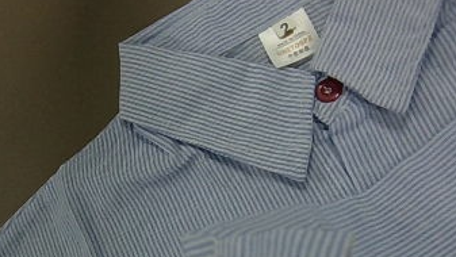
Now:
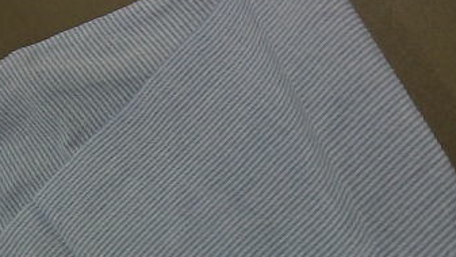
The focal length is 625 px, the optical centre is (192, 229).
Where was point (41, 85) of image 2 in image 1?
out of view
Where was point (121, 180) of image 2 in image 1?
out of view
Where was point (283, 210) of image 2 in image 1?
out of view
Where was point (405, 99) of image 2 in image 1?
out of view
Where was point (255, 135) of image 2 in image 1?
out of view
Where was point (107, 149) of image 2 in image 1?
out of view
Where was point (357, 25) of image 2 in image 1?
out of view
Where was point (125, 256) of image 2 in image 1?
out of view
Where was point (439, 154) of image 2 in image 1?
out of view
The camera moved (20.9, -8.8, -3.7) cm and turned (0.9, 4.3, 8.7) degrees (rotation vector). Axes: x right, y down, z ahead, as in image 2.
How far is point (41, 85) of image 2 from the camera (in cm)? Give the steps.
In image 1: out of view, so can't triangulate
Depth ≈ 32.5 cm
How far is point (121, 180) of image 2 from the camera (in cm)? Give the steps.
In image 1: out of view, so can't triangulate
Depth ≈ 30.7 cm
